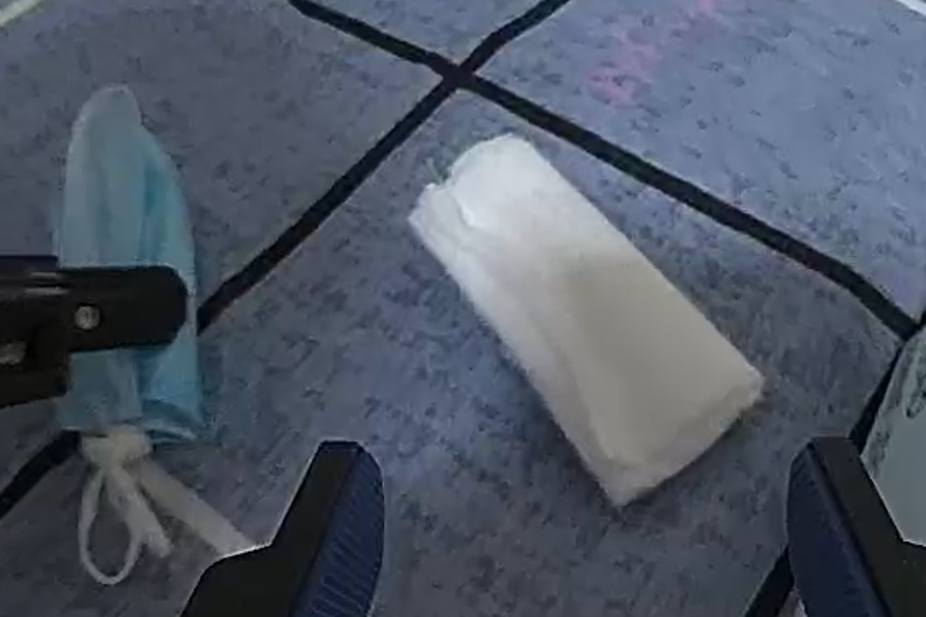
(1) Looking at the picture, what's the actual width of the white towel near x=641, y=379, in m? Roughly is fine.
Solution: Approximately 0.04 m.
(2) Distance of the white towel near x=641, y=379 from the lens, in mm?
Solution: Approximately 240 mm.
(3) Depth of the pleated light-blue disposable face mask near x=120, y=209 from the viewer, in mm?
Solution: Approximately 227 mm.
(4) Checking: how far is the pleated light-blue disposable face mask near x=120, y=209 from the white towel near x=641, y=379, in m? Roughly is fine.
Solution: Approximately 0.13 m.
